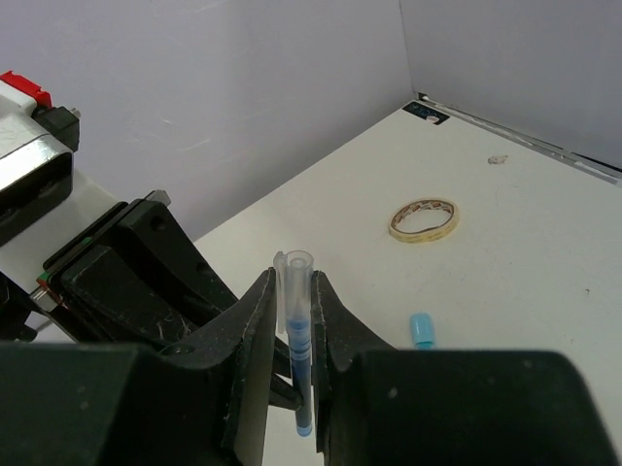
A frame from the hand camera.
In this picture, how far from the camera is the point at [372, 325] (inches)? Round it.
20 inches
Is the point at [248, 56] more in the foreground than the point at [88, 242]? Reply YES or NO.
NO
Which object lies further away from the lens, the point at [469, 393] or the point at [495, 47]?
The point at [495, 47]
What depth does the camera see the point at [453, 201] at (inches)? Round it.
24 inches
In three-dimensional space, how far apart are the point at [469, 393] and the point at [453, 201] (inches)? Round it.
24 inches
Work out how far the point at [118, 104] is from the camera's viewpoint. I need it in inches. Round it.
23 inches
